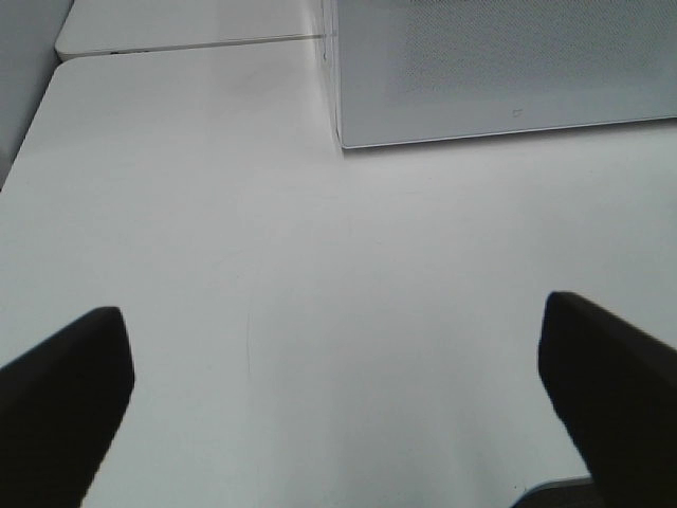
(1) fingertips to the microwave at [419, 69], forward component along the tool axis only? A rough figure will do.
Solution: around 15 inches
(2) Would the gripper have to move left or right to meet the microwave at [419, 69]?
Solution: right
